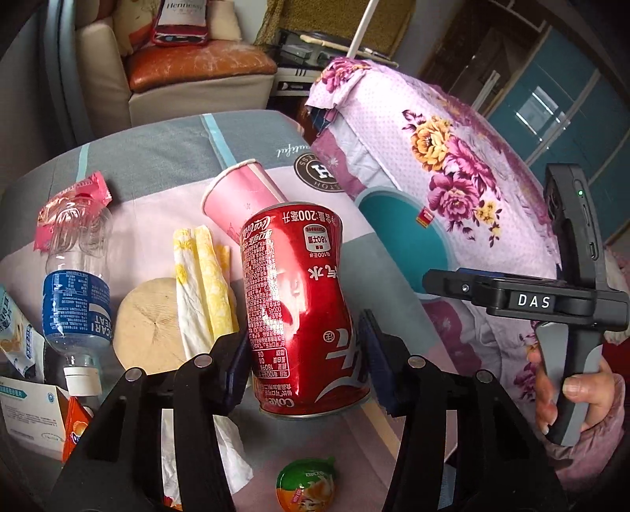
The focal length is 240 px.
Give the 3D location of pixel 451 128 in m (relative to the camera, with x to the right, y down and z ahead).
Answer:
(0.364, -0.326, 0.473)

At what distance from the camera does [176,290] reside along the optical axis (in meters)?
0.15

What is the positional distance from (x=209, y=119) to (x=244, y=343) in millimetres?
365

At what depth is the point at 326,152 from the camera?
2.433ft

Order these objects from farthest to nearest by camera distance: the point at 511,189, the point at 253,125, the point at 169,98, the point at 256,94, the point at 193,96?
1. the point at 256,94
2. the point at 193,96
3. the point at 169,98
4. the point at 511,189
5. the point at 253,125

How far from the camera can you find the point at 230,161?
0.28 meters

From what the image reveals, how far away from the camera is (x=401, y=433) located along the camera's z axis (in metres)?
0.18

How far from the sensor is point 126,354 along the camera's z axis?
0.13 m

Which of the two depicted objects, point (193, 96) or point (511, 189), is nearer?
point (511, 189)

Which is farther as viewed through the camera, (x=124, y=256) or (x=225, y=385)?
(x=124, y=256)

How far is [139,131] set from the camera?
26.1 cm

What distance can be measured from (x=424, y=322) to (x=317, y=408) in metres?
0.22

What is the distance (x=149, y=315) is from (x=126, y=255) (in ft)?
0.29

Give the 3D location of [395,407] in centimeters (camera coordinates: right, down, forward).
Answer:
(2.8, 4.8, 6.2)

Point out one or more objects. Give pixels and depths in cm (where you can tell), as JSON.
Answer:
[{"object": "matt paper cup", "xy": [240, 197], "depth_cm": 18.6}, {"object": "clear plastic bottle", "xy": [76, 283]}, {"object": "glossy dented metal can", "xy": [299, 311], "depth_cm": 9.0}]

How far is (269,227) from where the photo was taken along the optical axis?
0.10 meters

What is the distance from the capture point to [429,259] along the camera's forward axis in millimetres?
477

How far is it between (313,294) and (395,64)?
2.09 metres
